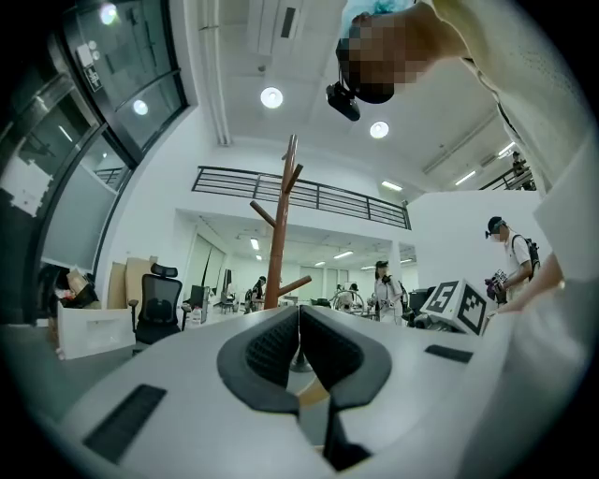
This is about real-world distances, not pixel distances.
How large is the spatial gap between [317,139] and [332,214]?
8.675 feet

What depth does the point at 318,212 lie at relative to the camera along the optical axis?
334.4cm

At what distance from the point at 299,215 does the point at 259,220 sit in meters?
0.887

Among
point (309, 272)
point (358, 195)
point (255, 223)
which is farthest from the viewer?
point (309, 272)

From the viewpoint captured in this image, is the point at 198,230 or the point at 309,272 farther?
the point at 309,272

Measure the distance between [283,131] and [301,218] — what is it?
9.502 feet

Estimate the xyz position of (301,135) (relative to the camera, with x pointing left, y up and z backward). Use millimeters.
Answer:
(-115, 3196, -3849)

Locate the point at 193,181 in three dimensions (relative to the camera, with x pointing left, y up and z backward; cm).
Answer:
(274.6, 149.0, -307.9)

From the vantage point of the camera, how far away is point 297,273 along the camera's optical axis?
779.6cm

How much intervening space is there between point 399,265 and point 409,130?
443.1 cm

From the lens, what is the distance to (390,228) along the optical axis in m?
3.662

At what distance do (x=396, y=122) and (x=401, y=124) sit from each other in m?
0.242

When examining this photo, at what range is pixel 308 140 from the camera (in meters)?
4.013

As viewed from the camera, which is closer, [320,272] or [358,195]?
[358,195]

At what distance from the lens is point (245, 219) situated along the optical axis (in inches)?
118.85

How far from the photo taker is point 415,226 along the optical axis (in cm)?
375.2

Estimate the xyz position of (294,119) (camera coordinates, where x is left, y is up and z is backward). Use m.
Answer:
(0.110, 3.460, -3.427)

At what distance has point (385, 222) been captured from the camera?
13.517 feet

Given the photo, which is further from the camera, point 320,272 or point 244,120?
point 320,272

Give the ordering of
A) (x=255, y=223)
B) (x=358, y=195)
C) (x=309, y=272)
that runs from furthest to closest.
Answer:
(x=309, y=272), (x=358, y=195), (x=255, y=223)

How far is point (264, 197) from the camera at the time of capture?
3.370 metres

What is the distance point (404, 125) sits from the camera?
3219 millimetres

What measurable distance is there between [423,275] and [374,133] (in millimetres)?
4327
